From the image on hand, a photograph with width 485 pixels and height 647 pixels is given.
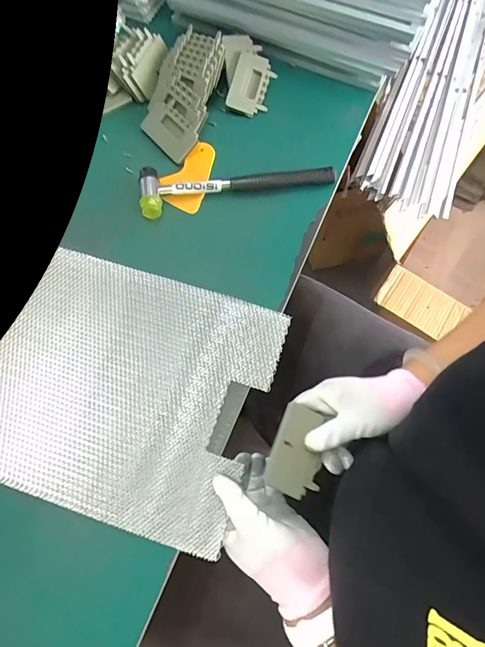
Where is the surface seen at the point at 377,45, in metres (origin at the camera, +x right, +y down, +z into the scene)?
(0.173, -0.355, 0.502)

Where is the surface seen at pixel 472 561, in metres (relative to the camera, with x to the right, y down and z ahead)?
(0.120, 0.124, 0.200)

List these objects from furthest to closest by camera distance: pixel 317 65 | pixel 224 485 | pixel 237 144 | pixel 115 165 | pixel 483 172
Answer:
1. pixel 483 172
2. pixel 237 144
3. pixel 317 65
4. pixel 115 165
5. pixel 224 485

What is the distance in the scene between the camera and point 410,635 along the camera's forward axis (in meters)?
0.205

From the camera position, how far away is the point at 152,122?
0.517 m

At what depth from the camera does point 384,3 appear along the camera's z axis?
468 mm

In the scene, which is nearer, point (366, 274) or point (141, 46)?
point (141, 46)

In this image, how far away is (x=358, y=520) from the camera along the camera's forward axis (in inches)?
11.01

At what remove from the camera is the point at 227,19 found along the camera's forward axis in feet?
1.857

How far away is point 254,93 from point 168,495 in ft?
1.704

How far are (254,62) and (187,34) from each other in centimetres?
9.9

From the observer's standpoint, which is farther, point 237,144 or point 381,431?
point 237,144

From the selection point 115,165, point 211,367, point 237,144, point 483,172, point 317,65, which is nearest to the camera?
point 211,367

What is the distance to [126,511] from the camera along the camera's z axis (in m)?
0.354

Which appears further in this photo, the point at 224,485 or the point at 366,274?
the point at 366,274

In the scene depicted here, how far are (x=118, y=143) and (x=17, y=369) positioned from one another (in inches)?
12.50

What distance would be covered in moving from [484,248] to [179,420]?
1.056 m

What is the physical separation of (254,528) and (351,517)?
0.308 ft

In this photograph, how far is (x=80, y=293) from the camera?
1.420 feet

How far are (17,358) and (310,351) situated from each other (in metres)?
0.399

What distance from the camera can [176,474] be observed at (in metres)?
0.373

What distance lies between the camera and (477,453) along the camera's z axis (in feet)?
0.770

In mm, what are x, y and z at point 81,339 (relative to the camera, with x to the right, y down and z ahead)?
(-174, 18, 415)
